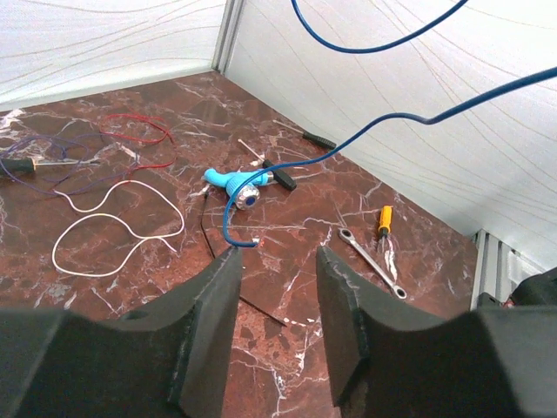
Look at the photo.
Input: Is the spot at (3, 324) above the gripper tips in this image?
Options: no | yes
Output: no
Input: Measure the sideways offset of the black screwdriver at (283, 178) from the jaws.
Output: Right: 12 mm
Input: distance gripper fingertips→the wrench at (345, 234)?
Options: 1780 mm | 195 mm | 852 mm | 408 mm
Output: 408 mm
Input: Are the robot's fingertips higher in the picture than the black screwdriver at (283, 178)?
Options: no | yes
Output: no
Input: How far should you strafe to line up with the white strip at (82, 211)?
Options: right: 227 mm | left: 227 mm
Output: left: 227 mm
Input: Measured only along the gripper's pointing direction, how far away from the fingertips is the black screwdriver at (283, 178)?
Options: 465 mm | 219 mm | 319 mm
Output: 319 mm
